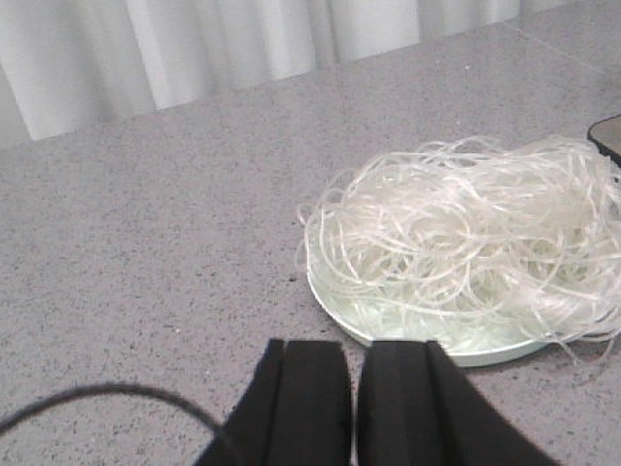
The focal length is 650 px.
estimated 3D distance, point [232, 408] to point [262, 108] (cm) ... 38.1
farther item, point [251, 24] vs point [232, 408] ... point [251, 24]
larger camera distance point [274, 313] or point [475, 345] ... point [274, 313]
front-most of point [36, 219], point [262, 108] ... point [36, 219]
